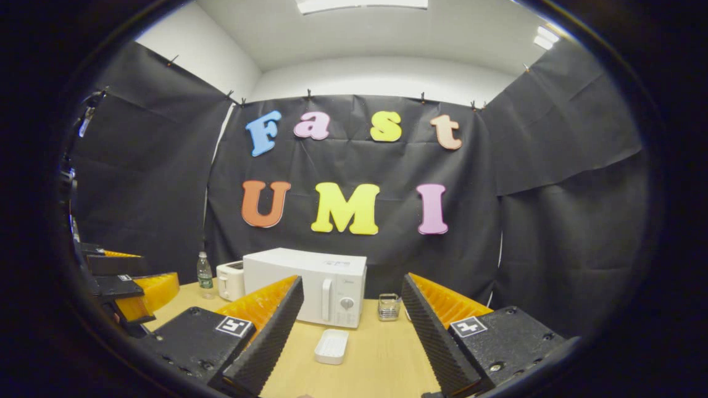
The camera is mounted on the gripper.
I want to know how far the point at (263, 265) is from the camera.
about 590 mm
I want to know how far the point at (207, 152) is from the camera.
about 1057 mm
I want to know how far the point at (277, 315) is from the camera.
about 87 mm
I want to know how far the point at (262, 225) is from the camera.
about 1048 mm
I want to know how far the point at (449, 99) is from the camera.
about 1260 mm
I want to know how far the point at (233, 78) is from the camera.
about 1437 mm
